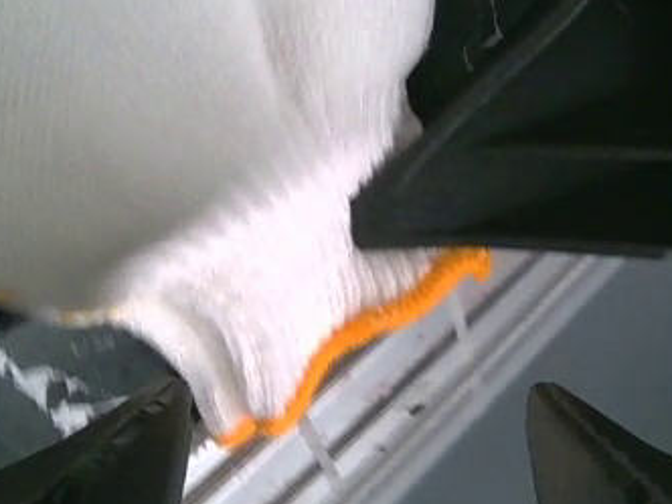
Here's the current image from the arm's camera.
Relative to the camera, the spot at pixel 294,162 sits at a depth of 6.9 in.
Looking through the camera, the spot at pixel 630,201 is about 7.0 in away.
From the camera's viewpoint, the closer of the spot at pixel 573,100 and the spot at pixel 474,476 is the spot at pixel 573,100.
The distance between the camera and the spot at pixel 458,201 comes out to 7.3 in.
Looking at the spot at pixel 652,391 and the spot at pixel 545,84, the one further back is the spot at pixel 652,391.
The vector from the spot at pixel 294,162 to the spot at pixel 474,476 has a length of 7.9 in.
